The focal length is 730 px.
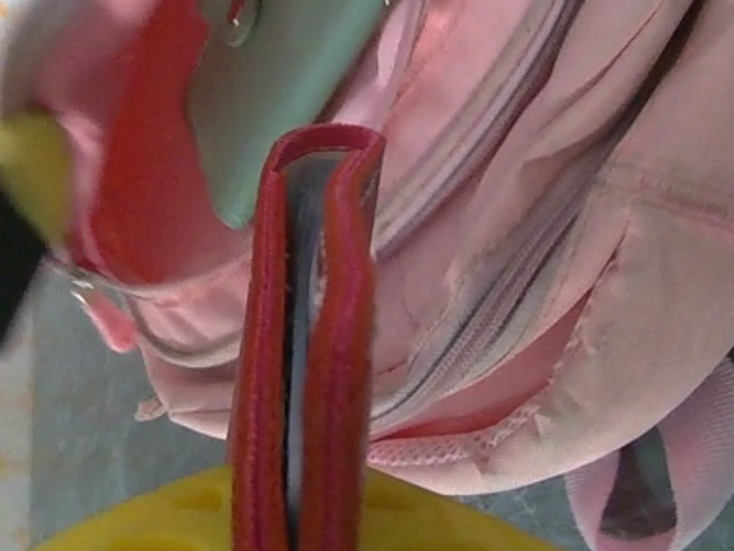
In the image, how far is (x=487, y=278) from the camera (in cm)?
17.7

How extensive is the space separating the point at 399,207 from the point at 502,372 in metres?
0.050

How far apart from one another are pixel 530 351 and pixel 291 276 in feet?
0.385

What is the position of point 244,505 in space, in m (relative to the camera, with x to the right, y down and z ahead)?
(-0.010, 0.019, 0.063)

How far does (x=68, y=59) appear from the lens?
0.199 m

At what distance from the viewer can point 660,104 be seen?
0.527 feet

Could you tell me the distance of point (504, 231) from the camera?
0.175 metres

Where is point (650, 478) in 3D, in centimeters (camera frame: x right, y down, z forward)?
(7.8, 5.6, 21.5)

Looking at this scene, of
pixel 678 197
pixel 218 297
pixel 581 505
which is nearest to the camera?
pixel 678 197

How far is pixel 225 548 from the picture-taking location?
0.231ft

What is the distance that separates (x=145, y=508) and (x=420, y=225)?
0.137 m

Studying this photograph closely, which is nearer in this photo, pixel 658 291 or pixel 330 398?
pixel 330 398

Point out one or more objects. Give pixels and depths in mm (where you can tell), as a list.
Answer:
- red notebook [302,325]: 74 mm
- grey-green pouch [293,23]

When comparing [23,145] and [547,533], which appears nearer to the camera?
[23,145]

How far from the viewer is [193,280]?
10.55 inches

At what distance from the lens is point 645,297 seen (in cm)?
16.5

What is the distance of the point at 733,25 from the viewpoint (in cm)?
15.7

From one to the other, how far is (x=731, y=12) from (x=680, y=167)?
3.4cm
